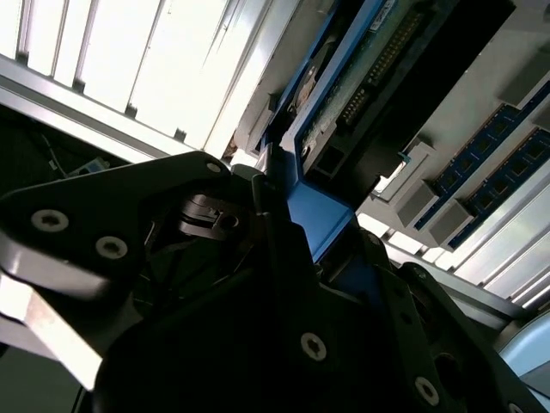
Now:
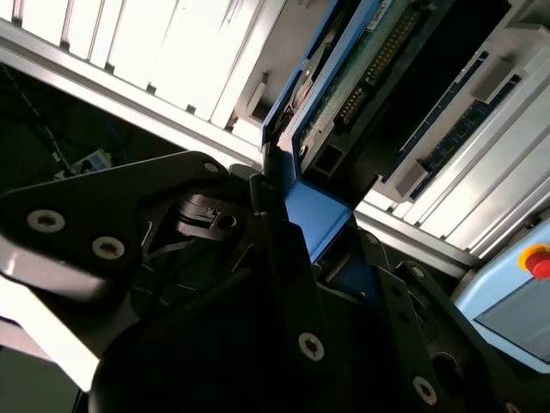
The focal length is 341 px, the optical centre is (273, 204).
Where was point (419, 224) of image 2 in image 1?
[454, 269]
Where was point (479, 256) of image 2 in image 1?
[523, 306]
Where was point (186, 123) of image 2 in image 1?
[174, 152]
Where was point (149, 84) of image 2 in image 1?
[129, 106]
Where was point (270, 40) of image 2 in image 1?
[278, 53]
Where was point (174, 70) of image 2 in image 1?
[158, 89]
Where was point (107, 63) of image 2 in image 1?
[76, 79]
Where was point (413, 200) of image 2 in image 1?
[452, 249]
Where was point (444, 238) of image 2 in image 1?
[483, 286]
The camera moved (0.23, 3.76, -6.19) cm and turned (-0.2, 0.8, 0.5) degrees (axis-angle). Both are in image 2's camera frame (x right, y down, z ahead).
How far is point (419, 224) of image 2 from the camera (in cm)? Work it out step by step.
In image 1: (454, 269)
Lens distortion: small
Without the rotation = (454, 269) rotated by (0.2, -0.8, -0.5) degrees = (448, 266)
Parallax in y = 266 - 224 = 42 px
Pixels from centre = 266 - 204 = 62 px
Depth = (focal length × move down - pixels from centre × move ahead) / parallax = (341 × 3.76 - 62 × (-6.19)) / 42 = (1282.16 - (-383.78)) / 42 = 1665.94 / 42 = 39.7 cm
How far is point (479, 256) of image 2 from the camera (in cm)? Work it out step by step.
In image 1: (523, 306)
Lens distortion: small
Without the rotation = (523, 306) rotated by (0.2, -0.8, -0.5) degrees = (516, 302)
Parallax in y = 302 - 256 = 46 px
Pixels from centre = 302 - 204 = 98 px
Depth = (focal length × move down - pixels from centre × move ahead) / parallax = (341 × 3.76 - 98 × (-6.19)) / 46 = (1282.16 - (-606.62)) / 46 = 1888.78 / 46 = 41.1 cm
